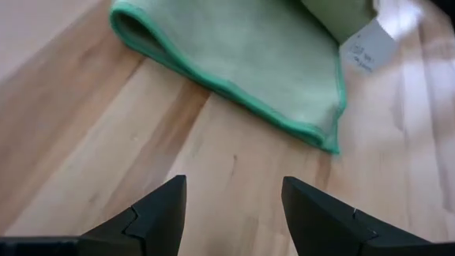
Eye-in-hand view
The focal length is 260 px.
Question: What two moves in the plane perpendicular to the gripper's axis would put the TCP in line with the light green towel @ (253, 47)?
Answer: 2.0 cm to the right, 5.9 cm up.

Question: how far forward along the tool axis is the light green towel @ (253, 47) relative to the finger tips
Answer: 12.2 cm.

